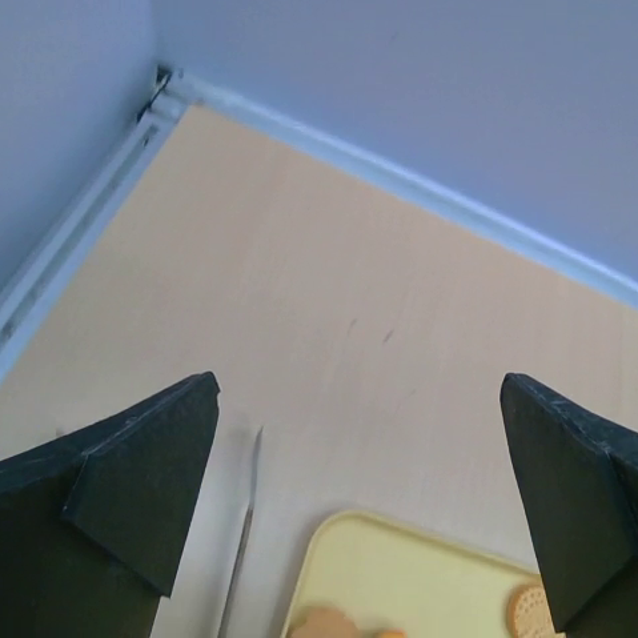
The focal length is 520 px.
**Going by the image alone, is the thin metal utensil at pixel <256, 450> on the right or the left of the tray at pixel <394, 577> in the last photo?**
Left.

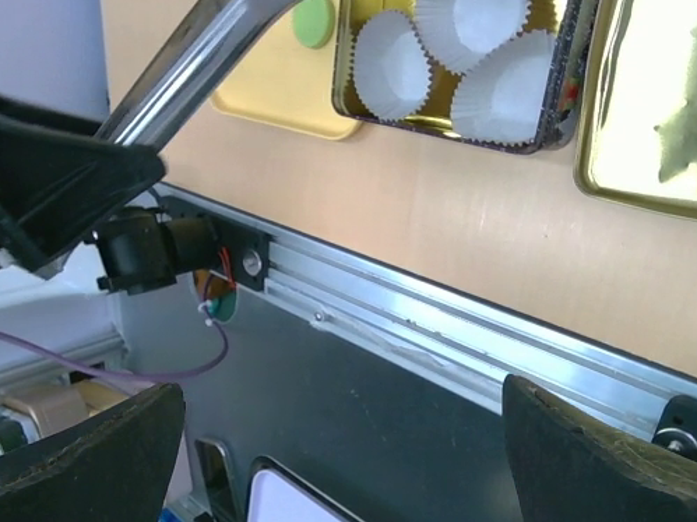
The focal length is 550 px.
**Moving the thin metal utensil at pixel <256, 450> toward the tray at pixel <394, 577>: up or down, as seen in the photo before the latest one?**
Down.

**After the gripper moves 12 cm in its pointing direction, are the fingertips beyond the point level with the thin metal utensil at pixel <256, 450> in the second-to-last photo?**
Yes.

